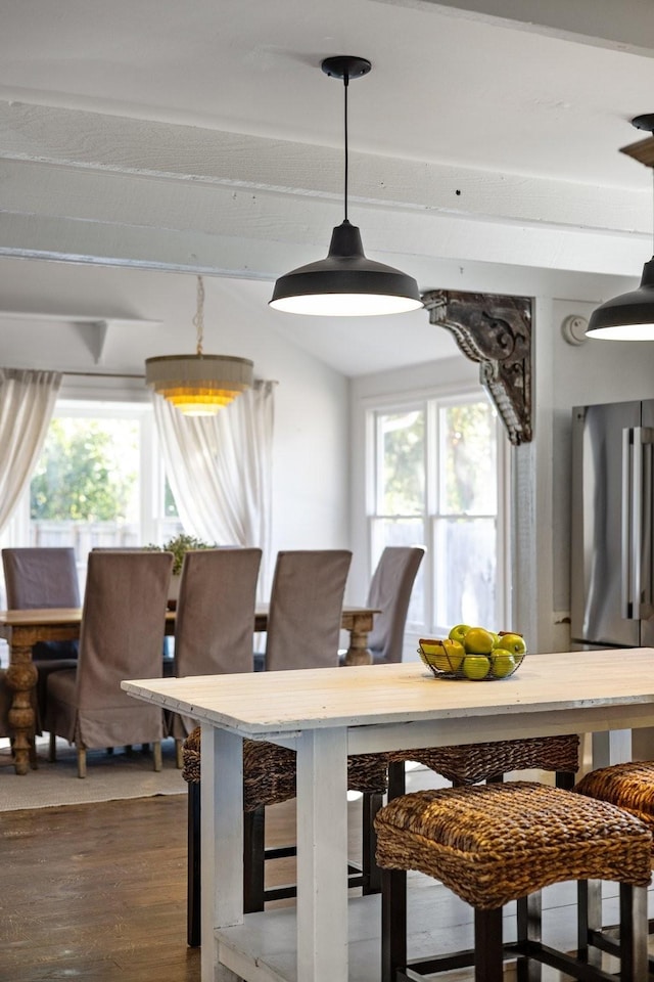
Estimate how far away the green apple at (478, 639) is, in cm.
301.4
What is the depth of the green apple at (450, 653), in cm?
302.9
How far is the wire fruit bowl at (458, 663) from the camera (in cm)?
302.0
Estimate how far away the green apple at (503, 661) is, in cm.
301.0
